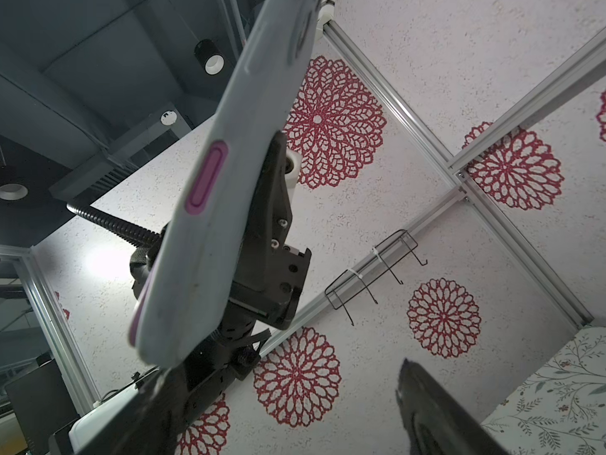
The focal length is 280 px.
how far left-right is the magenta side button located at x=208, y=184 relative to the hand
A rough figure will do.
2 centimeters left
Up-down offset from the TCP line to the magenta side button located at x=208, y=184, per the wrist camera? A rough figure will do.
6 centimeters up
How much distance separates the camera from the magenta side button located at x=208, y=184? A rough figure will do.
8 centimeters
